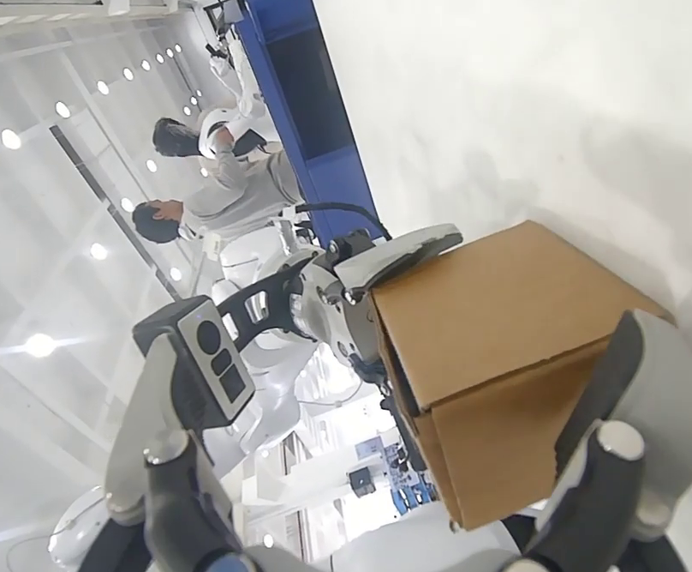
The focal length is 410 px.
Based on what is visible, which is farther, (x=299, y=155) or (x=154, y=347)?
(x=299, y=155)

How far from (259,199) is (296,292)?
1.711 m

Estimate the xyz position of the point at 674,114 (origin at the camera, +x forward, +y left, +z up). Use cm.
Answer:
(9.8, -8.3, 4.3)

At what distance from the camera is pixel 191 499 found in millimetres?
74

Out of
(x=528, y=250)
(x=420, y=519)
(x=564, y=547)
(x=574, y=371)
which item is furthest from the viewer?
(x=420, y=519)

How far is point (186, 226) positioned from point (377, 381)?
193.7 cm

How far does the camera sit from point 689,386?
7.2 centimetres

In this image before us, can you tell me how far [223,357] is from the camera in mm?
226

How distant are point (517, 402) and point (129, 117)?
7.463 m

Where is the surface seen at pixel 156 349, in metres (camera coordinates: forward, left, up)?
(0.111, 0.050, -0.017)

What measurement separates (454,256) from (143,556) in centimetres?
14.7

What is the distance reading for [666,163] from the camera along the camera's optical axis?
0.345ft

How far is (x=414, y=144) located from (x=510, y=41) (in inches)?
6.88

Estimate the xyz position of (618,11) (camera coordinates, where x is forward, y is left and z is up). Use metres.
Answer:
(0.104, -0.072, 0.072)

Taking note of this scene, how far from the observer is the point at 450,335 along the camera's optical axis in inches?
5.19

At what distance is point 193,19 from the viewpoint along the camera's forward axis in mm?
6730

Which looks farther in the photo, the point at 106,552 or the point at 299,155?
the point at 299,155

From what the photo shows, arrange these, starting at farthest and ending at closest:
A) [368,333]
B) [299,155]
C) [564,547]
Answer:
1. [299,155]
2. [368,333]
3. [564,547]

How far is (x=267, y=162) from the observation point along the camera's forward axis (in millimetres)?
1965

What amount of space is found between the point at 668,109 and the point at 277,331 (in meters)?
0.273

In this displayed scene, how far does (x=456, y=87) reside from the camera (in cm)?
22.1

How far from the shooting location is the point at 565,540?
0.056 metres

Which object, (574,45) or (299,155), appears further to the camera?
(299,155)
